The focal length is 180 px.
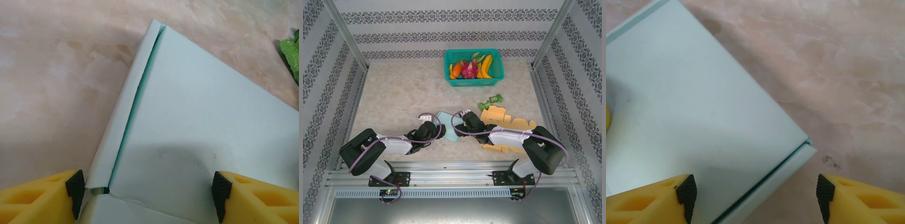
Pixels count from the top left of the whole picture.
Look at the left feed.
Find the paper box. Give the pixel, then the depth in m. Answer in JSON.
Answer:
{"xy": [196, 121], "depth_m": 0.100}

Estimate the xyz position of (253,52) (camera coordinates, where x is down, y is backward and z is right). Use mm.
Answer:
(-78, -232, 136)

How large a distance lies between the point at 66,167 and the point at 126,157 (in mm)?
45

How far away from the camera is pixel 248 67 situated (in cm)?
21.5

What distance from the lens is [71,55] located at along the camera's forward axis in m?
0.13

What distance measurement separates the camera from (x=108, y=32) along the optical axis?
145 millimetres

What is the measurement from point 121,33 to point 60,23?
4.6 cm

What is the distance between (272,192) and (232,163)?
0.03 m

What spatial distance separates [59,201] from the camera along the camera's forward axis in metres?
0.07

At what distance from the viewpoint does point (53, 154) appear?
0.10 meters

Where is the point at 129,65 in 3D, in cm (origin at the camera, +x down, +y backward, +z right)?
(-3.8, -14.4, -1.3)

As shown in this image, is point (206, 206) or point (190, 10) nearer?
point (206, 206)

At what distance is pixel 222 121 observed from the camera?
108 millimetres

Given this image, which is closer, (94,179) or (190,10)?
(94,179)

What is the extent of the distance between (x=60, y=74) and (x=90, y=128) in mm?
41

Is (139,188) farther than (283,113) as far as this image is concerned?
No

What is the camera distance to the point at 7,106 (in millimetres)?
100

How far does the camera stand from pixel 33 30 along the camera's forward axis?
0.12 metres
